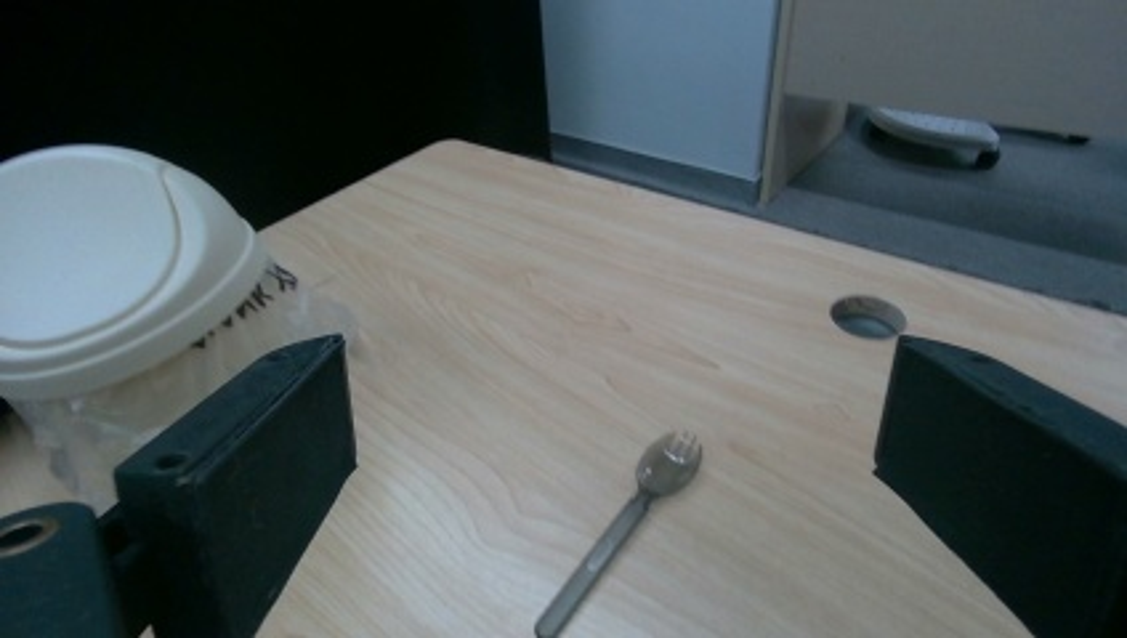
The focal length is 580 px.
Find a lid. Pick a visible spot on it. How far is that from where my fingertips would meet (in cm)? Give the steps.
Where the fingertips would meet: pixel (608, 352), depth ≈ 11.2 cm
Lid: pixel (131, 251), depth ≈ 26.1 cm
Forward = object depth - fingertip depth = 26.1 - 11.2 = 14.9 cm
Right of the fingertips ≈ -20.5 cm
Down from the fingertips ≈ -3.7 cm
Straight-line distance = sqrt(forward^2 + right^2 + down^2) = sqrt(14.9^2 + (-20.5)^2 + (-3.7)^2) = 25.6 cm
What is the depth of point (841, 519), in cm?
29.6
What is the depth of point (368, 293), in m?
0.499
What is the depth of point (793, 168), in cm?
171.3
